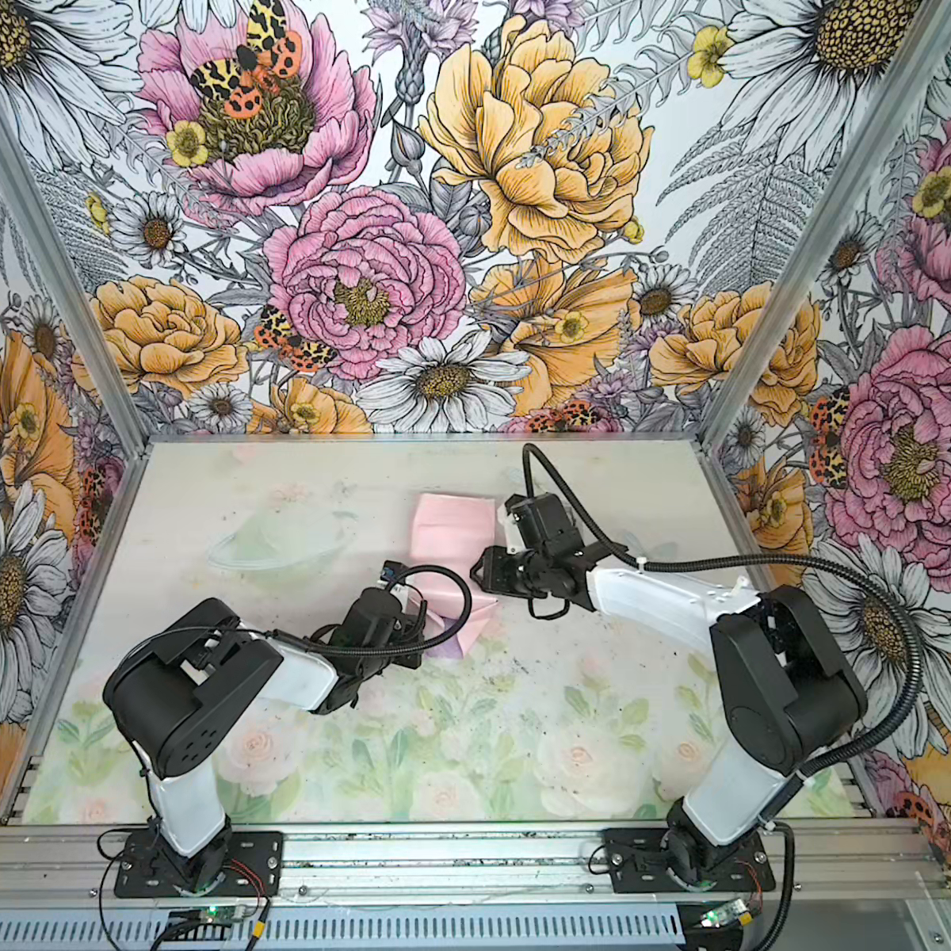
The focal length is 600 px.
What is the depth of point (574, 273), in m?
1.02
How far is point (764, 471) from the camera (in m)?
1.12
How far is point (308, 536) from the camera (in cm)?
109.0
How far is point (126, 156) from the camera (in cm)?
87.4
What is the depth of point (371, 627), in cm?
73.3
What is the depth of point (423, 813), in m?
0.80
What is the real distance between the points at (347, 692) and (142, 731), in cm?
28.7
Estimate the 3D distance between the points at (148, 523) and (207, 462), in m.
0.18
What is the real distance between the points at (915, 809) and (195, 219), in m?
1.31
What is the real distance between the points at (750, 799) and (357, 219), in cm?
90.8
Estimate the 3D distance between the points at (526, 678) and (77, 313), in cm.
95.8
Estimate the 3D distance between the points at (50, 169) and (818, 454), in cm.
126.6
